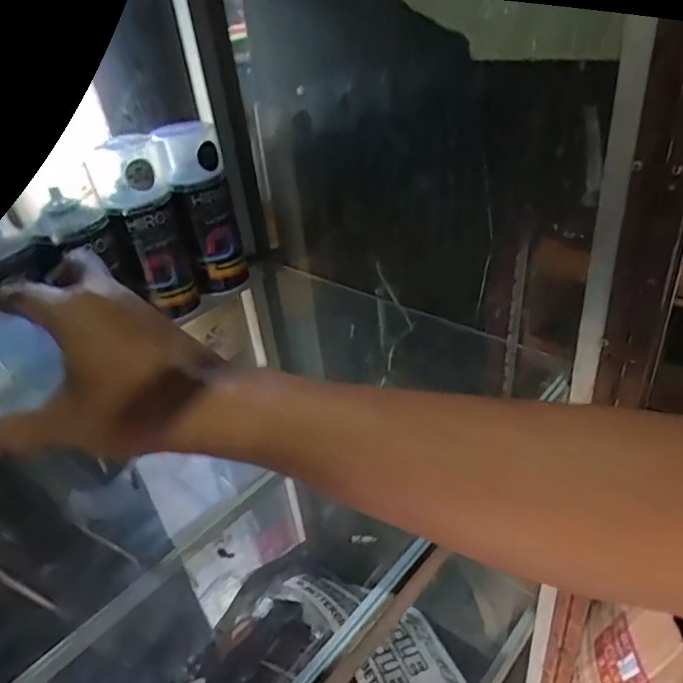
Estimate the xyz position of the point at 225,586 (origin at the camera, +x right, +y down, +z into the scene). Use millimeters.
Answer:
(-347, 732, 1671)

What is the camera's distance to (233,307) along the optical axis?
0.712 metres

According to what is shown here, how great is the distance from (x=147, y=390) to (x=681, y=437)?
0.219 m

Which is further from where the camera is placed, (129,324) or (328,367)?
(328,367)

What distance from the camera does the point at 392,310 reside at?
0.800 meters

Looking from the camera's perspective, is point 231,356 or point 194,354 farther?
point 231,356

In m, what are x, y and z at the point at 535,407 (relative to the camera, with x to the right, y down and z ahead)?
(0.085, 0.029, 0.246)

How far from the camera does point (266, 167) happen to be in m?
0.664

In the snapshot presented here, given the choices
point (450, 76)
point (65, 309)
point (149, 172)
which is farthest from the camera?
point (450, 76)

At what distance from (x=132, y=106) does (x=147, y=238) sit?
13.0cm

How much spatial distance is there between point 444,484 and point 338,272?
1.935 ft

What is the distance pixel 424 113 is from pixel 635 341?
763mm

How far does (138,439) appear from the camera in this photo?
0.796 feet

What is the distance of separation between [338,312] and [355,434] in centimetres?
56.8

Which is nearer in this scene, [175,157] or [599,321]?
[599,321]

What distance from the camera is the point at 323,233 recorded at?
775 millimetres

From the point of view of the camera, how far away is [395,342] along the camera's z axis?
82.5 cm

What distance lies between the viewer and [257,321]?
0.723 metres

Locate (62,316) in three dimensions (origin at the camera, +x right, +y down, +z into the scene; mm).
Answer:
(-128, -11, 256)

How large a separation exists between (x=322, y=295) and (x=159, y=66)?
13.77 inches

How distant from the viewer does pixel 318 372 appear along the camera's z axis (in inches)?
34.63

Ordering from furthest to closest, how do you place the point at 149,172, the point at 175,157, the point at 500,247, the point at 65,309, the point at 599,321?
1. the point at 500,247
2. the point at 175,157
3. the point at 149,172
4. the point at 599,321
5. the point at 65,309

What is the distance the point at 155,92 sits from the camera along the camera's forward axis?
0.552m
